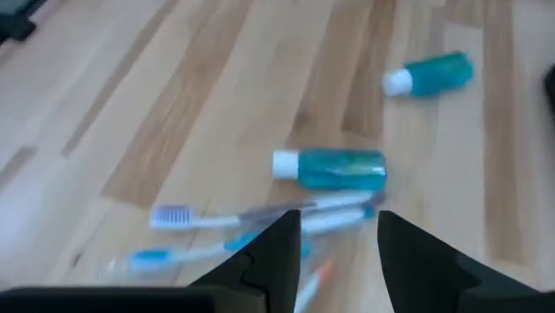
the teal tube at pixel (333, 167) separation from fingertips (inches) = 5.9
